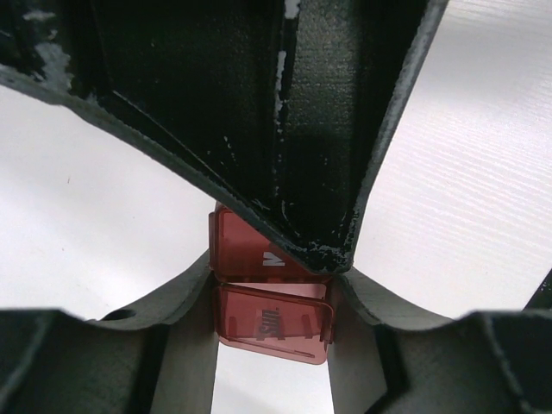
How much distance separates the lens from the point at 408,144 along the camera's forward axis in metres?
0.289

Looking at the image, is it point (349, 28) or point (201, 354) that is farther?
point (201, 354)

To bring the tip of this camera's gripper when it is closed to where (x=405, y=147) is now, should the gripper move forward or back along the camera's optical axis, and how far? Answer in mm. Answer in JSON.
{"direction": "forward", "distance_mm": 141}

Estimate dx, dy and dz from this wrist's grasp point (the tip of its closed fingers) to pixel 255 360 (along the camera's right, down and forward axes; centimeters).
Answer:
(-2.6, 16.2, 24.9)

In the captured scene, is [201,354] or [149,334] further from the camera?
[201,354]

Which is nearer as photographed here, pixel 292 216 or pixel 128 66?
pixel 128 66

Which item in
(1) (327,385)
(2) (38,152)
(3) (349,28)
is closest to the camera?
(3) (349,28)

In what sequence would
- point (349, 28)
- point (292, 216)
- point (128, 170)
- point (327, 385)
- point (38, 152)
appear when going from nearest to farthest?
point (349, 28), point (292, 216), point (327, 385), point (128, 170), point (38, 152)

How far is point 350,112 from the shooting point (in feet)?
0.238

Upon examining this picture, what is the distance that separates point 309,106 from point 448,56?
0.254 metres

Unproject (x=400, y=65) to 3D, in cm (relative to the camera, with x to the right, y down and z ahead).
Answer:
(2.2, -2.6, 6.1)

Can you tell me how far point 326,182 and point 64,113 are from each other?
0.458 m

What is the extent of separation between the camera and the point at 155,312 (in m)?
0.079

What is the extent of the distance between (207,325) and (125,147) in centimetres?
35.1

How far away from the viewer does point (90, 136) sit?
1.362 ft

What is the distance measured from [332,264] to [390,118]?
0.048 meters

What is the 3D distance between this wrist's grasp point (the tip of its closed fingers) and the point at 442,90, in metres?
0.215

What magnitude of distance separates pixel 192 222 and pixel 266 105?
0.333 metres

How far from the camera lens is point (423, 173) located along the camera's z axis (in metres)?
0.291

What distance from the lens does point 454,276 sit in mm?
299

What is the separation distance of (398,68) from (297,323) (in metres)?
0.085

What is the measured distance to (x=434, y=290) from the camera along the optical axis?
0.308 m

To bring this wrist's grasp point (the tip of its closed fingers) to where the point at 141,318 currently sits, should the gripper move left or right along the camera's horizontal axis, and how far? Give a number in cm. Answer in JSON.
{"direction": "left", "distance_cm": 2.8}

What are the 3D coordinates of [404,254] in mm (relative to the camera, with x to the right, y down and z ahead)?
(116, 42, 311)

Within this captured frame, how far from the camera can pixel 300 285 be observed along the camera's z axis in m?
0.114

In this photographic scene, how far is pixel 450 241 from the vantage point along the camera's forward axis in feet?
0.965

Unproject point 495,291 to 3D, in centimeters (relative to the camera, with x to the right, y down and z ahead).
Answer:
(18.8, 7.1, 29.0)
